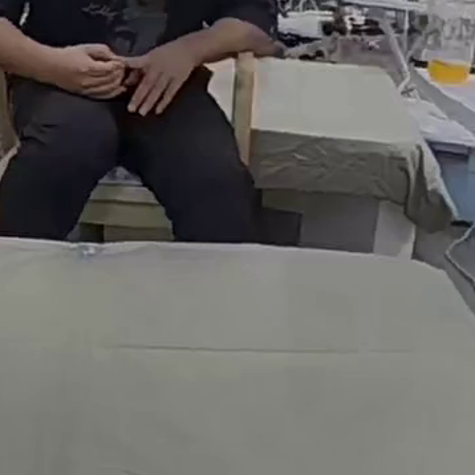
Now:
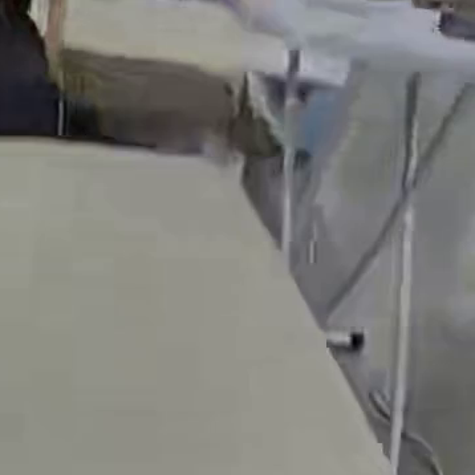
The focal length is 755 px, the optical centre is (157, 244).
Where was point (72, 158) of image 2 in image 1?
[284, 265]
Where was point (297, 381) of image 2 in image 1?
out of view
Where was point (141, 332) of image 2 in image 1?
[400, 464]
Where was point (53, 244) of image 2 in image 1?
[298, 369]
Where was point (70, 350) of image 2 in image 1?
out of view
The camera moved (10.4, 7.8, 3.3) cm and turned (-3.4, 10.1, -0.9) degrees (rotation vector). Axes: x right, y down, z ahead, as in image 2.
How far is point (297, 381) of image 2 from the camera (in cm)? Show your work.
Match in image 1: out of view, so can't triangulate
Depth: about 55.2 cm
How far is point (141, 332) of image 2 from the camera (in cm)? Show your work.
Match in image 1: (400, 464)
Lens distortion: too large to triangulate
Depth: about 58.6 cm
